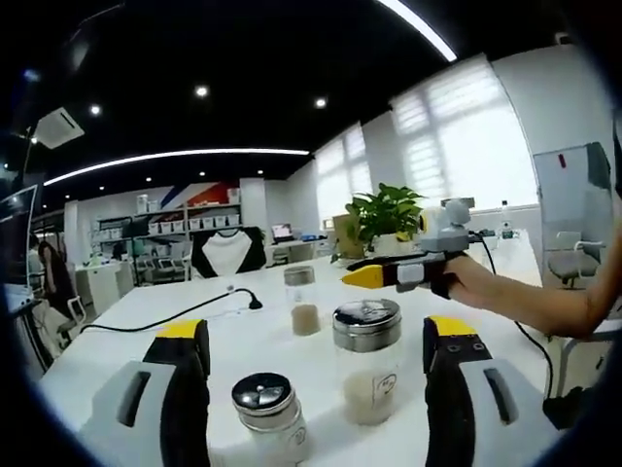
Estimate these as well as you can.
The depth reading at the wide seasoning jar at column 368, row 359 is 4.8 inches.
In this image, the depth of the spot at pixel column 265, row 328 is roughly 14.8 inches.
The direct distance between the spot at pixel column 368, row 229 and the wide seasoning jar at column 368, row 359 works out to 32.2 inches.
